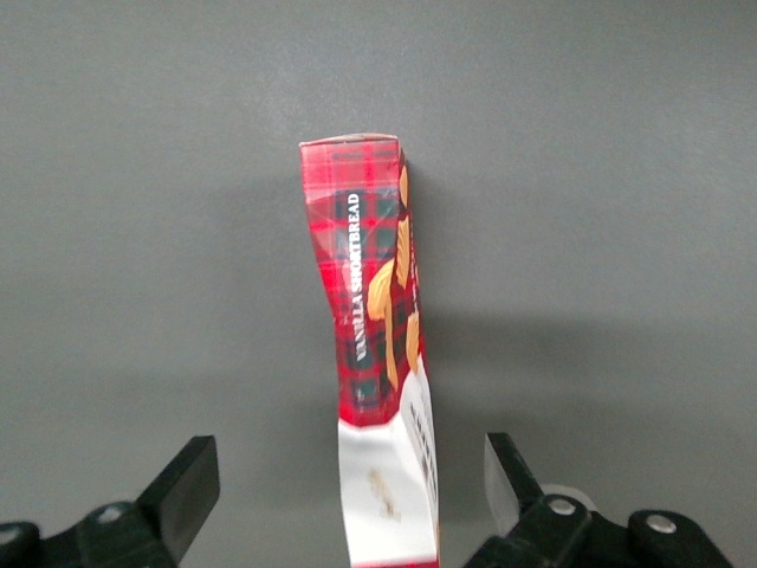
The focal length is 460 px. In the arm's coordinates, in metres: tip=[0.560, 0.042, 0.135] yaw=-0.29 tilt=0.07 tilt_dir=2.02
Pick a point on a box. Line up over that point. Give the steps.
Box: at (376, 354)
Going straight down, the gripper lands at: (356, 405)
Error right in the picture ≈ 0.009 m
Error up in the picture ≈ 0.022 m
Picture right, in the arm's axes = (cos(yaw), sin(yaw)) = (cos(-0.29), sin(-0.29)) = (0.958, -0.286)
Picture up, in the arm's axes = (-sin(yaw), cos(yaw)) = (0.286, 0.958)
Move = error right · picture right + error up · picture up = 0.009 · (0.958, -0.286) + 0.022 · (0.286, 0.958) = (0.015, 0.019) m
Goal = tip + move = (0.560, 0.042) + (0.015, 0.019) = (0.575, 0.061) m
Distance to move = √(0.015² + 0.019²) = 0.024 m
Lined up already (within 0.02 m)? 0.024 ≥ 0.02, so no
